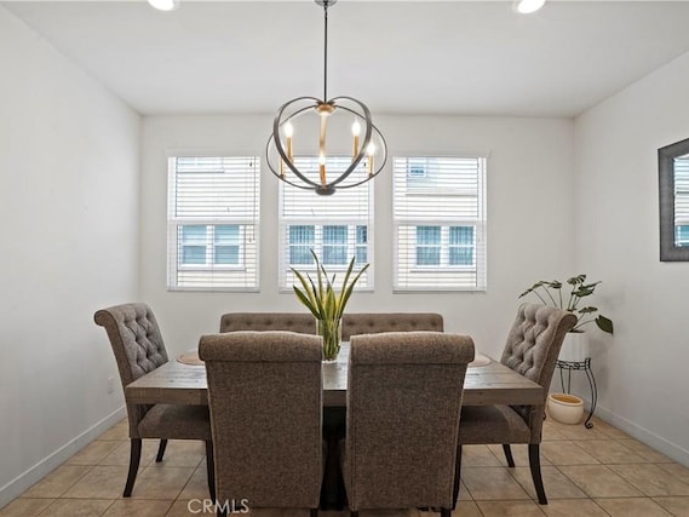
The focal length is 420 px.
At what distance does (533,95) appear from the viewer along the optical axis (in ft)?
11.3

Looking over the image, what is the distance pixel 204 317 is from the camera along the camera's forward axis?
384 centimetres

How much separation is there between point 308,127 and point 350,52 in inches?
46.8

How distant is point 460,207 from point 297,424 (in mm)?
2829

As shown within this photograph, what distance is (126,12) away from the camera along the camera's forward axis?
2.31 meters

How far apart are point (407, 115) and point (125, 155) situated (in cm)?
253

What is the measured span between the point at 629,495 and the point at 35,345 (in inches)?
140

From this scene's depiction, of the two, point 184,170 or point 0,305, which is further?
point 184,170

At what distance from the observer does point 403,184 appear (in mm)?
3916

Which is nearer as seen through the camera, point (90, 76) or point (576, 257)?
point (90, 76)

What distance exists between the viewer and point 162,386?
1.93 meters

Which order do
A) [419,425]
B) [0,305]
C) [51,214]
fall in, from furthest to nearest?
[51,214] → [0,305] → [419,425]

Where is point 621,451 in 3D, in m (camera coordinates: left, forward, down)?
(-1.94, 2.95, 1.35)

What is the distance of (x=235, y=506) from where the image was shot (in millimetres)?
1873

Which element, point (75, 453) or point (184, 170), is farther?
point (184, 170)

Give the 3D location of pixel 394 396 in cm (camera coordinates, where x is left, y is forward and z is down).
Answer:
(-20, 168, 55)

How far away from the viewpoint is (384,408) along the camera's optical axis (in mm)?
1690

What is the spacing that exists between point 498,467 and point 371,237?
2.07m

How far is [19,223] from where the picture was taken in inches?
92.9

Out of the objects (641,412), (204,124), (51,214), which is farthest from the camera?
(204,124)

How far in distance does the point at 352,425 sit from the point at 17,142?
2.40 m

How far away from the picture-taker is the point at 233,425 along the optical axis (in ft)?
5.67

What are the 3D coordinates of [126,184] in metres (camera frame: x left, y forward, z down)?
(1.90, 3.61, -0.64)
